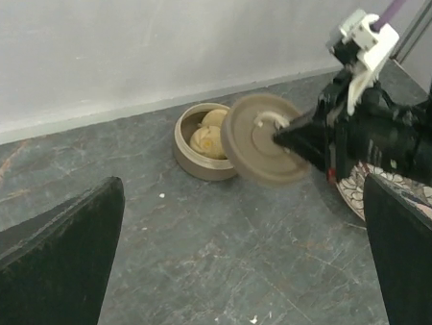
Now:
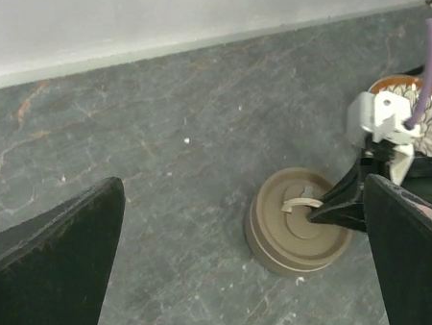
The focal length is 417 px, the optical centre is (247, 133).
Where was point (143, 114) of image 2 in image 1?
[120, 171]
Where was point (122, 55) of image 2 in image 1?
[101, 114]
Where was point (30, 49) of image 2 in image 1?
[12, 111]
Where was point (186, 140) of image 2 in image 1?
[161, 195]
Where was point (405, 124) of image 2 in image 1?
moved
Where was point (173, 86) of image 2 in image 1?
[149, 142]
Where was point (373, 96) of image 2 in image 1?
moved
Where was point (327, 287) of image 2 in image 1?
out of view
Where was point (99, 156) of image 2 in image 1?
hidden
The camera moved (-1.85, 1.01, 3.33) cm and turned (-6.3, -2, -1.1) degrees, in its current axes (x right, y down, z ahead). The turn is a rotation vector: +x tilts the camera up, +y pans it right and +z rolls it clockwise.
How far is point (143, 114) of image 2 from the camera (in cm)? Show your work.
Match in image 1: (120, 171)
Lens distortion: small
Without the rotation = (120, 171) rotated by (6.3, 2, 1.1) degrees = (136, 123)
Parallax in y = 123 - 114 = 9 px, too small to triangulate
Depth by eye ≈ 55.9 cm
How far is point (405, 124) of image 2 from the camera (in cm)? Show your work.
Match in image 1: it moved, so can't triangulate
Depth by eye ≈ 31.6 cm
